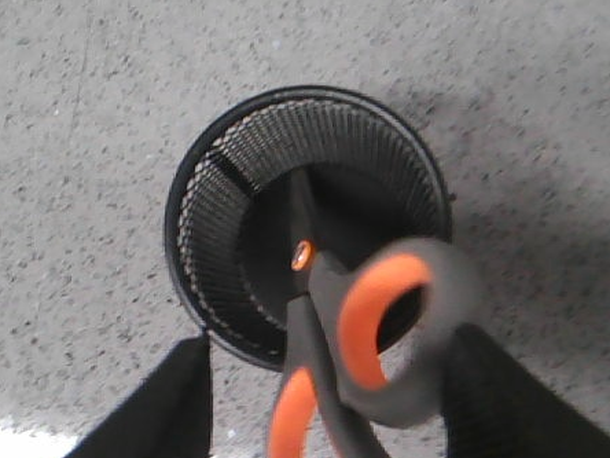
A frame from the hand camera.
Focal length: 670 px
Query: Estimate how far from the lens pixel (x=32, y=0) is. Report lengths in cm. Tell me briefly.
Result: Pixel (x=32, y=0) is at a depth of 33.4 cm.
Query: Which is farther out, pixel (x=253, y=32) or pixel (x=401, y=161)? Tell me briefly.
Result: Looking at pixel (x=253, y=32) and pixel (x=401, y=161), the one further back is pixel (x=253, y=32).
Query: What distance is pixel (x=522, y=123) from the camera at? Report lengths in cm. Tell me briefly.
Result: In this image, the depth of pixel (x=522, y=123) is roughly 30.2 cm.
Query: Depth estimate for pixel (x=289, y=6), please. Report lengths in cm. Tell me briefly.
Result: Pixel (x=289, y=6) appears at a camera distance of 32.2 cm.
Query: Say the depth of pixel (x=88, y=244). Report lengths in cm. Tell me briefly.
Result: From the viewpoint of this photo, pixel (x=88, y=244) is 31.4 cm away.
Query: What is the depth value of pixel (x=581, y=252)? Report lengths in cm. Tell me briefly.
Result: Pixel (x=581, y=252) is at a depth of 29.1 cm.
Query: What is the distance between pixel (x=88, y=244) and pixel (x=581, y=252), measured point to point? Report lengths in cm. Tell me briefly.
Result: The direct distance between pixel (x=88, y=244) and pixel (x=581, y=252) works out to 22.1 cm.
